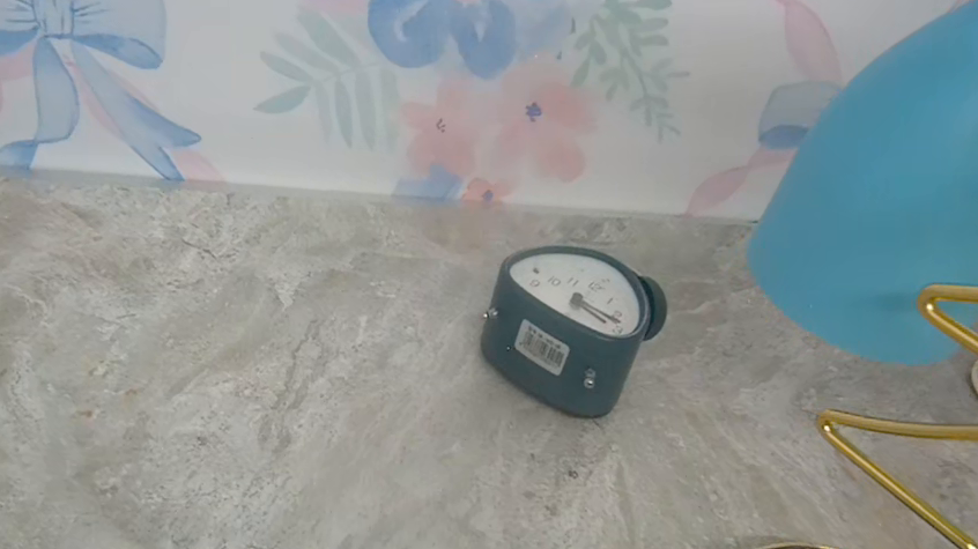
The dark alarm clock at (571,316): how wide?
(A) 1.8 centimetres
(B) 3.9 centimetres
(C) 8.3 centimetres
(C) 8.3 centimetres
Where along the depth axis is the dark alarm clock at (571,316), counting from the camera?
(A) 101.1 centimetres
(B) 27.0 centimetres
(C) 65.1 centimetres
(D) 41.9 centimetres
(D) 41.9 centimetres
